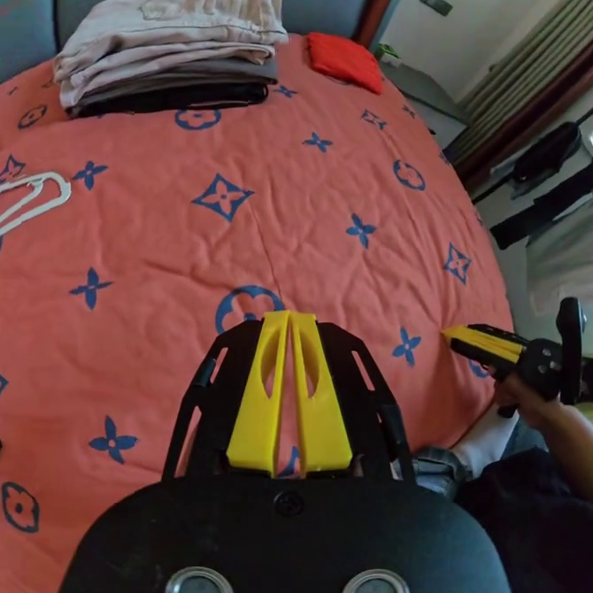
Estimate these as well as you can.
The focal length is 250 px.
1. Tell me the distance from the camera to the point at (80, 344). (Unit: inches)
6.7 in.
2. camera to the orange bedspread near (224, 252) distance pls
(Unit: inches)
9.5 in.
3. Camera distance of the point at (369, 224)? (Unit: inches)
12.0 in.
4. What distance is there between the orange bedspread near (224, 252) and the point at (340, 165)? (Unit: inches)
8.5 in.
5. From where this photo was taken, how far away is the point at (468, 479)? (Unit: inches)
8.2 in.
6. I need to know which is nearer the camera, the point at (487, 359) or the point at (473, 235).
The point at (487, 359).
7. How far away does the point at (201, 219) sit from the point where this was shot? (Unit: inches)
9.6 in.
8. What's the distance from my viewpoint to the point at (340, 165)? (Unit: inches)
12.9 in.
